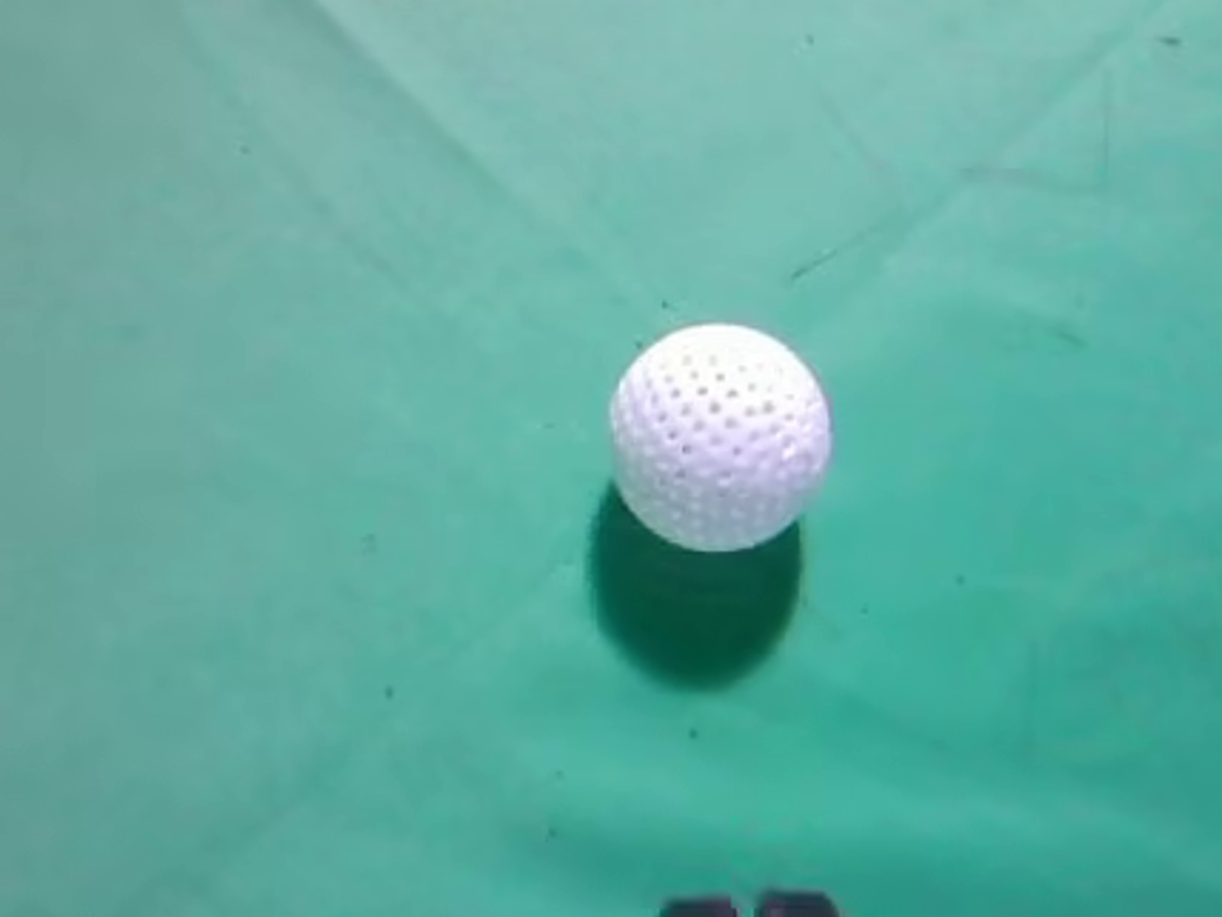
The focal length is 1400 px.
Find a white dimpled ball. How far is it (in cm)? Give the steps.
Position in the image: (720, 421)
Edge pixels: (720, 324), (720, 549)
Size in pixels = 549 - 324 = 225 px
Actual size: about 3.9 cm
Distance = focal length * actual size / size in pixels = 1400 * 3.9 / 225 = 24.3 cm
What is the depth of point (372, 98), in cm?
28.4
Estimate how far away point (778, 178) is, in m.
0.29
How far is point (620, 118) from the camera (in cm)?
29.0
